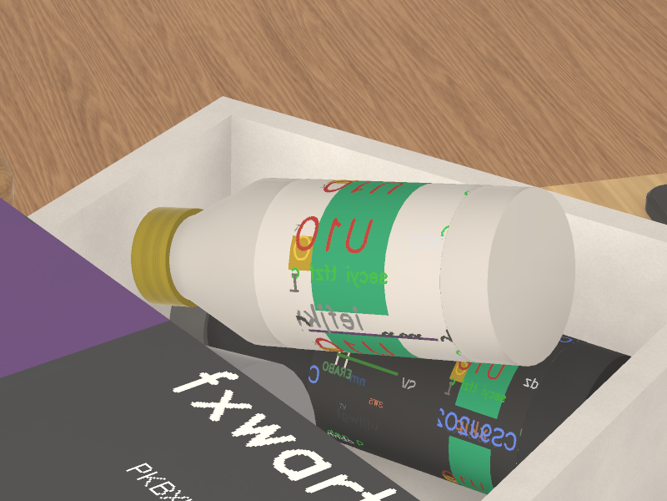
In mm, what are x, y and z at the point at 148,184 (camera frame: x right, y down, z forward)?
(-58, -21, 825)

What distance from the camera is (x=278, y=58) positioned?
10.558 ft

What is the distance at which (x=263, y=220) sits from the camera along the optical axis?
751mm

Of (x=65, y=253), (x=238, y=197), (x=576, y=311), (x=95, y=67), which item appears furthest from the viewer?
(x=95, y=67)

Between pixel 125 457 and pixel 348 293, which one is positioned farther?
pixel 348 293

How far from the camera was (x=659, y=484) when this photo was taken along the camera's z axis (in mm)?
742

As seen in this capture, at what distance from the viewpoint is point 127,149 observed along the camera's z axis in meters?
2.98

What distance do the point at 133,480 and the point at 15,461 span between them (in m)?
0.02

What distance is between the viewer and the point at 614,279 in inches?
31.58

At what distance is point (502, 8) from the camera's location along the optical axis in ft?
11.07

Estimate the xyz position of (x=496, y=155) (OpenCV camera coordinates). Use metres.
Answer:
(0.187, -0.109, 2.991)

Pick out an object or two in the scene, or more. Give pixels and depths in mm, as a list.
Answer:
- bottle [370,267]: 727 mm

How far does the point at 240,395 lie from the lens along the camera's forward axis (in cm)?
42.4

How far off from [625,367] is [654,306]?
0.08m

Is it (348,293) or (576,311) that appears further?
(576,311)

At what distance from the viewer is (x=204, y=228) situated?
768 mm

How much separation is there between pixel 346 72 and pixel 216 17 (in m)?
0.23

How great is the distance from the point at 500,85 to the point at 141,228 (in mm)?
2398
